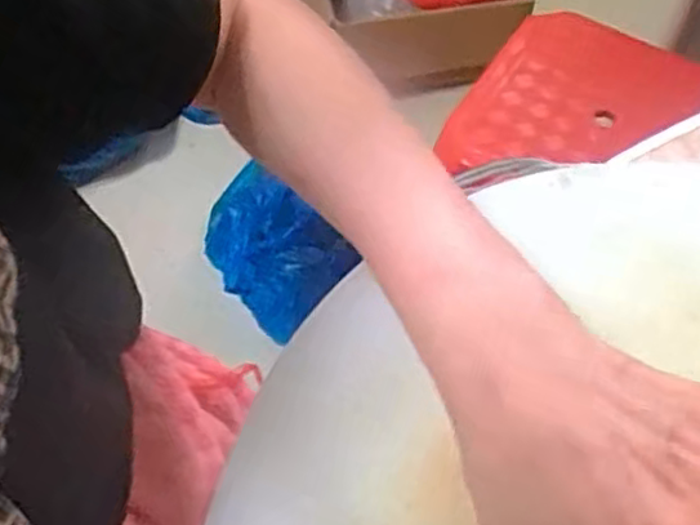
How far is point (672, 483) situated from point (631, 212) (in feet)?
0.56

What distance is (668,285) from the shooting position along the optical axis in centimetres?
37.4

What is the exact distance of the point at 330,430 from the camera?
33.6 cm

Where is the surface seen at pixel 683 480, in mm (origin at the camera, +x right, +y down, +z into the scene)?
(110, 70, 263)

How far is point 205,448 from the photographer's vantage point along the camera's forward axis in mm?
447

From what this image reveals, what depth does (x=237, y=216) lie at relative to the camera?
1057 mm

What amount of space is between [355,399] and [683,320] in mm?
158

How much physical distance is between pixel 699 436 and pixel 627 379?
2.9cm

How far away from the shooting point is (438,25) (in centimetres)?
137.5

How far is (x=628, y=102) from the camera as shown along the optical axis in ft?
2.64

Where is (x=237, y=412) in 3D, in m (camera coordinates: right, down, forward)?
(-0.071, 0.094, 0.526)

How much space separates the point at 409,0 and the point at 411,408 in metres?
1.15

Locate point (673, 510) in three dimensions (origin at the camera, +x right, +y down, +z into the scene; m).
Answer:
(0.105, 0.079, 0.259)

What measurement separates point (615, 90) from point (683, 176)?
434 mm

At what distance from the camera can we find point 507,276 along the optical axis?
0.30 m

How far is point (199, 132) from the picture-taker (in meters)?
1.33

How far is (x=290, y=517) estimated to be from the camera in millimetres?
320

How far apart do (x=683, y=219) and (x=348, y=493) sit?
0.702 ft
